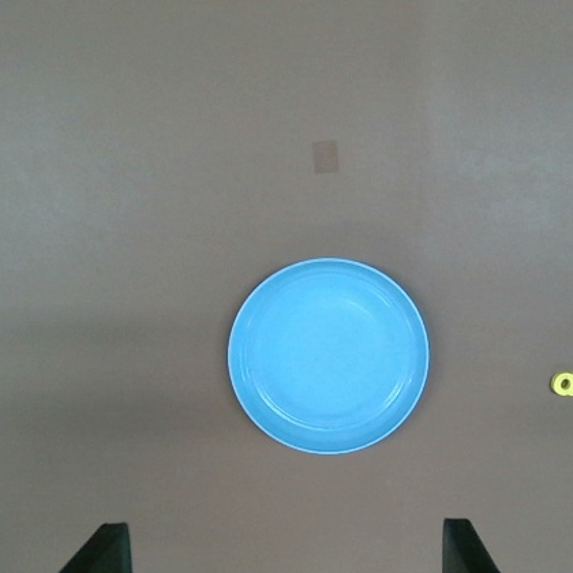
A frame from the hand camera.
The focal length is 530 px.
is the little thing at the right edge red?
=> no, it's yellow.
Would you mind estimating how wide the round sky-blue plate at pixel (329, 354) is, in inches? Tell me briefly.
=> Edge to edge, the round sky-blue plate at pixel (329, 354) spans 7.9 in.
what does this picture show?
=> a round blue plate sits on a plain grayish-brown surface, with a small yellow object cut off at the right edge and two dark gripper tips at the bottom.
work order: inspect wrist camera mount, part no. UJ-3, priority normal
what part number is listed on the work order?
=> the part number is UJ-3.
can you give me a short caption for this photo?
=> a blue plate on a plain surface, seen from above by a gripper camera.
